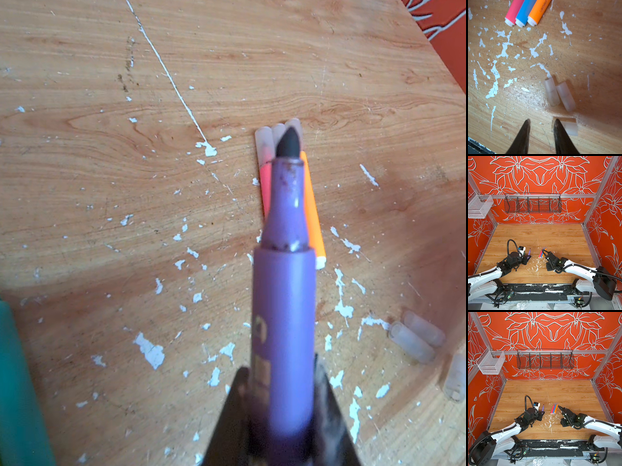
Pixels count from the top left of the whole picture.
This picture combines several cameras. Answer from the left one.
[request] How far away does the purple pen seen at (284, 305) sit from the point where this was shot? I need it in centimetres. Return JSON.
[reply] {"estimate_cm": 6.6}
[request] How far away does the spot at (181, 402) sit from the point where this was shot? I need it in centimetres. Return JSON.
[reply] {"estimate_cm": 17.8}
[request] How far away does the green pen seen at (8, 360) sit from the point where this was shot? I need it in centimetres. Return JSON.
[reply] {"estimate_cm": 15.4}
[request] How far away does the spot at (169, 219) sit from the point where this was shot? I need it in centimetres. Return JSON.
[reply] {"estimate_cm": 21.4}
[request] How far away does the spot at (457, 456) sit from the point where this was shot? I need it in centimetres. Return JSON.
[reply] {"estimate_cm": 22.2}
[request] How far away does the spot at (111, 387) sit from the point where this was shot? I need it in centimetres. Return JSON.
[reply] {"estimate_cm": 17.1}
